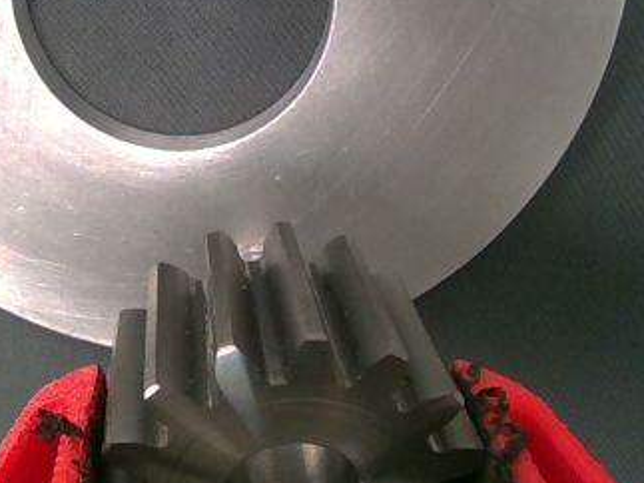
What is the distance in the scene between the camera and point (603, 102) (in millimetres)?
141

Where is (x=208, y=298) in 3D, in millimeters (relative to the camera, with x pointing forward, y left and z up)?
(87, 13, -6)

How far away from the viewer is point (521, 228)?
0.152 metres

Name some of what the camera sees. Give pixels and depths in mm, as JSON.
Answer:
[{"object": "plate", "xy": [62, 218], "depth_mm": 139}, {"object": "smaller gear", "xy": [282, 466], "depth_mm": 87}]

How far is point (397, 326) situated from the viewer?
0.298ft

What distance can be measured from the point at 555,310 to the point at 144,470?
0.106 m

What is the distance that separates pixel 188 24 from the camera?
12.9 centimetres

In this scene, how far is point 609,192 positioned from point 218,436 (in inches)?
3.92

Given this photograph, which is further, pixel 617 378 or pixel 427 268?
pixel 617 378

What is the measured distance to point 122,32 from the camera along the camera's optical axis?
12.9cm

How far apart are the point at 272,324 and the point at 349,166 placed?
5.8cm

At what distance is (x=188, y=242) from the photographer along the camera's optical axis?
0.143 m

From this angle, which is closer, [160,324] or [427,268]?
[160,324]

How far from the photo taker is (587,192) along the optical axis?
15.0 cm

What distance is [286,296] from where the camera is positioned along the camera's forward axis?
0.085 meters

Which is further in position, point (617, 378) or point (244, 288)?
point (617, 378)

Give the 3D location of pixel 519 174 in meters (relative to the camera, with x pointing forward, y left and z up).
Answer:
(0.141, -0.034, 0.012)
